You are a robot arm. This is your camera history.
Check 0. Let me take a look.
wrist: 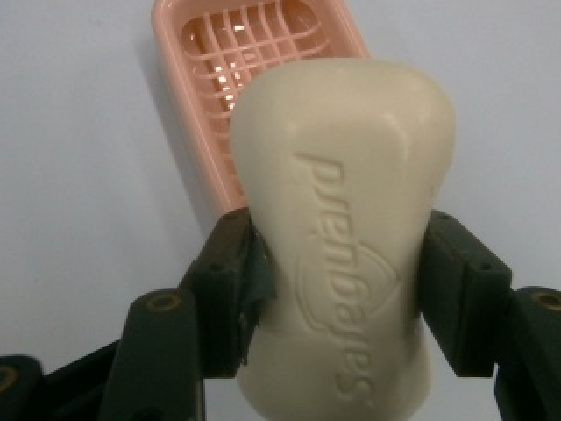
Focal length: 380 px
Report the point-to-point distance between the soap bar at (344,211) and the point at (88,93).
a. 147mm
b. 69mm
a.

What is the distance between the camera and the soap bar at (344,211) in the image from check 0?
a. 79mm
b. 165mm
a.

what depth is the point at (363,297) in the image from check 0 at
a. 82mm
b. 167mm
a.

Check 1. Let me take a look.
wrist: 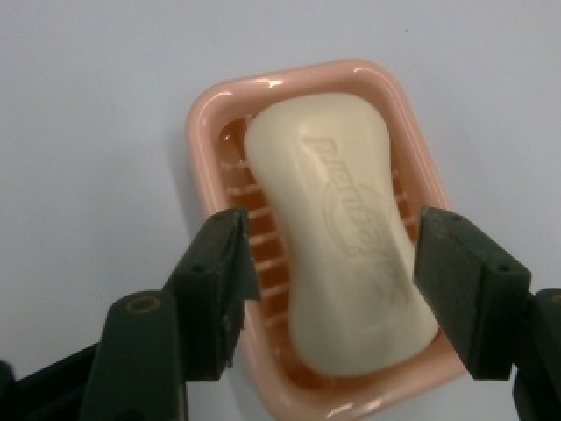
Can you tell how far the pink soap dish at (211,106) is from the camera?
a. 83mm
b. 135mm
b.

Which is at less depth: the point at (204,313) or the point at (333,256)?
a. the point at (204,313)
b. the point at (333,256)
a.

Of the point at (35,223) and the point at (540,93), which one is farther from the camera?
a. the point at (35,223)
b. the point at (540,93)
b.

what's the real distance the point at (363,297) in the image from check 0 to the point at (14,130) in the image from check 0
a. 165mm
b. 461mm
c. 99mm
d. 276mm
a.

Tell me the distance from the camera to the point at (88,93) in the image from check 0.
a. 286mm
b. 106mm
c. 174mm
c.

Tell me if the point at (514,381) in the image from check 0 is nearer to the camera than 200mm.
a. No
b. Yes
b.

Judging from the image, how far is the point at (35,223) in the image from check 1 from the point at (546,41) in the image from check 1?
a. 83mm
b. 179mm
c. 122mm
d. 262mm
d.

